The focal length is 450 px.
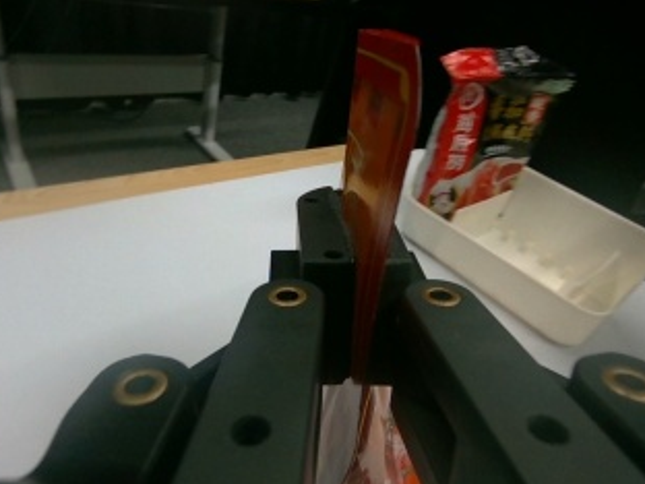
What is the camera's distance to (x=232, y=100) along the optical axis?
2.52 m

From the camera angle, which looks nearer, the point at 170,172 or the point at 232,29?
the point at 170,172

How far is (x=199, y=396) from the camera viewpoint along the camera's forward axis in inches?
2.51

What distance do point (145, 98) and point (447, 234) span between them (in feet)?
6.85

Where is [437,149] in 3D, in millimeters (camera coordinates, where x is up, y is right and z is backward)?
(93, 115, -457)

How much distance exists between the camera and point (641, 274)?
0.45 meters

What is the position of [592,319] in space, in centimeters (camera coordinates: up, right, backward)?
(-6.7, 23.3, -39.3)

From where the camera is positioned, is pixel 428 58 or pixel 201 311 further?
pixel 428 58

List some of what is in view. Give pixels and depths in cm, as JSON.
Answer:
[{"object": "tray", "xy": [594, 296], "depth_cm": 47.7}]

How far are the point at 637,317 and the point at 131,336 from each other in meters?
0.52

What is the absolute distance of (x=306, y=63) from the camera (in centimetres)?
269.1

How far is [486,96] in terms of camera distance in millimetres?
441

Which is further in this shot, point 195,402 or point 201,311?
point 201,311

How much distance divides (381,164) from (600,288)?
496 millimetres

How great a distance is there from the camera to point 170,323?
0.34 m

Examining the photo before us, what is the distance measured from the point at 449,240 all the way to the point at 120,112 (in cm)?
204.3

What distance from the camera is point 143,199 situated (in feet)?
1.50

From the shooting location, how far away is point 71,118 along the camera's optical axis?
192.3 cm
